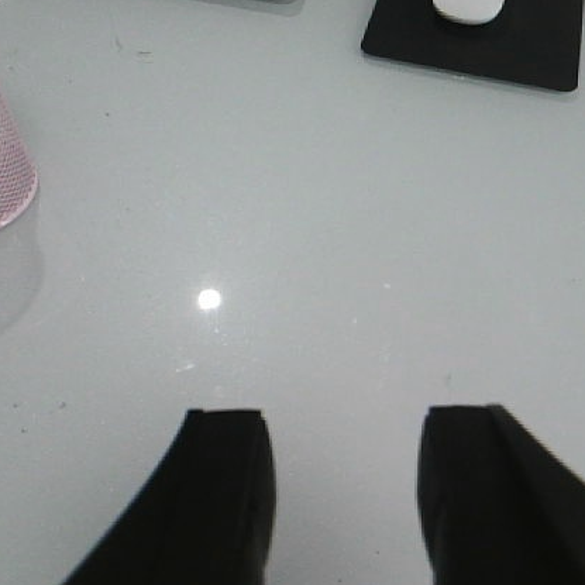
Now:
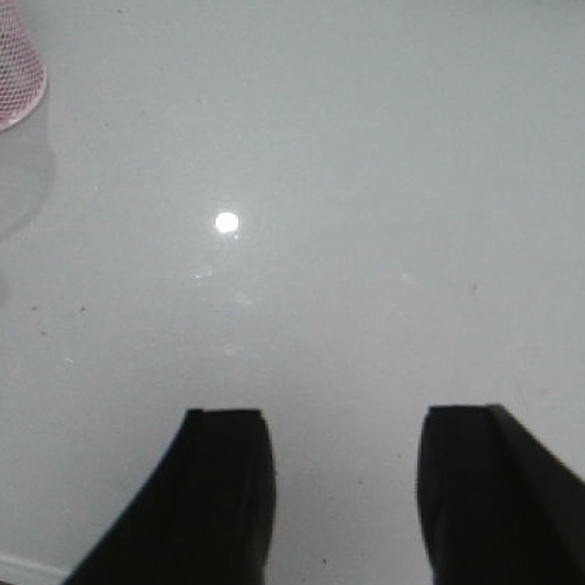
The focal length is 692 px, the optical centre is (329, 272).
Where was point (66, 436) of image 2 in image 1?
[47, 536]
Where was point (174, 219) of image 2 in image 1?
[158, 313]
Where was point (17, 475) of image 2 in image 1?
out of view
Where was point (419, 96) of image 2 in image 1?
[393, 190]
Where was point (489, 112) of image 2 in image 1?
[460, 204]
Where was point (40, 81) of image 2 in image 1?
[31, 184]
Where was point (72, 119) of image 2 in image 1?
[61, 218]
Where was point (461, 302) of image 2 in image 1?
[439, 389]
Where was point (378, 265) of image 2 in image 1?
[357, 354]
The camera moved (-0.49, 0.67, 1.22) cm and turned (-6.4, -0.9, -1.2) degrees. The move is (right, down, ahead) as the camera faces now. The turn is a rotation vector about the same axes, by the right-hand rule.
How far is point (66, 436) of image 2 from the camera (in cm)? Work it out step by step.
Match in image 1: (47, 536)
Lens distortion: small
With the camera's turn undone = (47, 536) rotated by (6.4, 0.9, 1.2) degrees = (65, 444)
Shift in y = 444 - 436 = 8 px, too small to triangulate
Estimated depth ≈ 31.9 cm
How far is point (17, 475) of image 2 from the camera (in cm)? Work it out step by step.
Match in image 1: out of view, so can't triangulate
Estimated depth ≈ 31.0 cm
